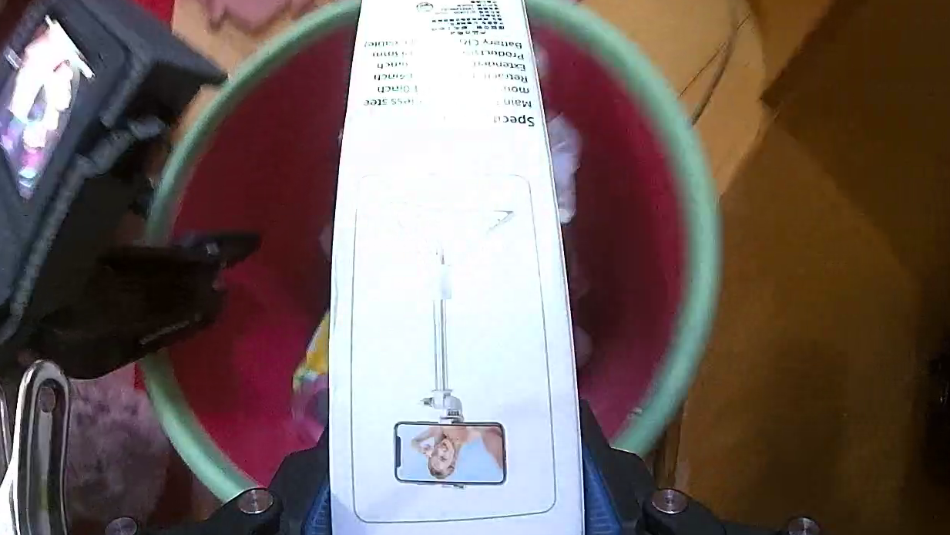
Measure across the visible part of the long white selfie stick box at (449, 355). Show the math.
Physical size ≈ 5.4 cm
Edge pixels: (329, 363), (572, 347)
Size in pixels = √((572 - 329)² + (363 - 347)²) = 244 px
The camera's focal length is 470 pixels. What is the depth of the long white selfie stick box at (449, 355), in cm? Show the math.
Depth = focal length × physical size / size in pixels = 470 × 5.4 / 244 = 10.4 cm
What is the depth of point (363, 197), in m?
0.112
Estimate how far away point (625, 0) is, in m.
0.481
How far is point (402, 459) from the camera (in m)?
0.094
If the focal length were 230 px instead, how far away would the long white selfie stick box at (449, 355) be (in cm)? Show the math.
Depth = focal length × physical size / size in pixels = 230 × 5.4 / 244 = 5.1 cm
